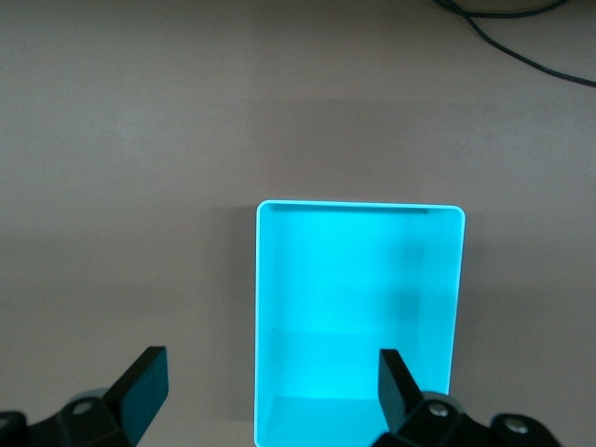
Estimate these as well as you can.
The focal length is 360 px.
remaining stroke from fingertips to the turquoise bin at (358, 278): 36cm.
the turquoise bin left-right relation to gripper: Right.
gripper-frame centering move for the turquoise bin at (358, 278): 10cm to the right, then 6cm down.
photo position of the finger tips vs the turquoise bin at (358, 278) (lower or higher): Lower.
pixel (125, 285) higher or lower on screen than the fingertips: Higher.
